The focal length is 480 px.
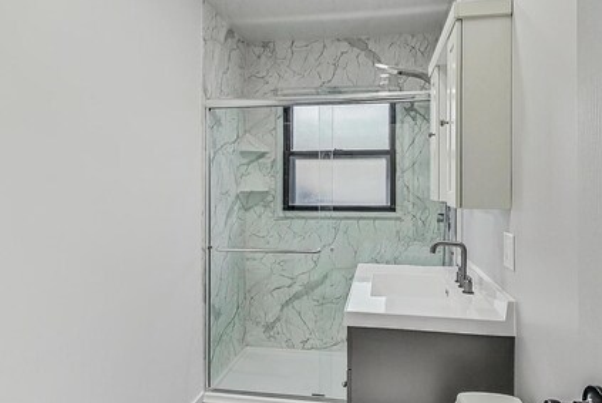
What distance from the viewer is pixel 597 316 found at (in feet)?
1.92

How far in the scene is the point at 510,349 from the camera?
5.13 ft

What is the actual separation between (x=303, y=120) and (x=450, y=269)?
4.09 feet

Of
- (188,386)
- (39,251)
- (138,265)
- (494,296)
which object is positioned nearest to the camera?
(39,251)

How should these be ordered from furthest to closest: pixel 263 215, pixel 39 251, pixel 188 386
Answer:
pixel 263 215
pixel 188 386
pixel 39 251

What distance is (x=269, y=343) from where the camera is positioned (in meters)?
3.20

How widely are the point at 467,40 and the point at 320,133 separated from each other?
141cm

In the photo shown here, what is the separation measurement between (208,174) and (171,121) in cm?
53

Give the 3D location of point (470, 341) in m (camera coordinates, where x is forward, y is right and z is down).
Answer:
(1.58, 0.56, 0.46)

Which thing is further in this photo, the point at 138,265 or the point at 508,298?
the point at 138,265

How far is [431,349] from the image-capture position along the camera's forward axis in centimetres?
159

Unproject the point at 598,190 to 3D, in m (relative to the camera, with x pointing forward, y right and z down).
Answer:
(0.59, 0.36, -0.01)

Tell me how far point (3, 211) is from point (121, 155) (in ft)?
2.21

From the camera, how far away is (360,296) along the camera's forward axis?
1915 millimetres

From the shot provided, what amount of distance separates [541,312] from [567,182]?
386 mm

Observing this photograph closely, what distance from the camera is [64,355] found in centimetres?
160

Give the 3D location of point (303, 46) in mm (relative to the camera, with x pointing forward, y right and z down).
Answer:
(3713, 19, -1159)

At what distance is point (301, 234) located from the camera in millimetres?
3071

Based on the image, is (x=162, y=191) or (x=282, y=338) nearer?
(x=162, y=191)

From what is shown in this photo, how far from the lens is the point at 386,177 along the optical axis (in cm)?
295

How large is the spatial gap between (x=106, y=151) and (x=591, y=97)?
1675 mm

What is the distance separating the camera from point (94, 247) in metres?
1.79
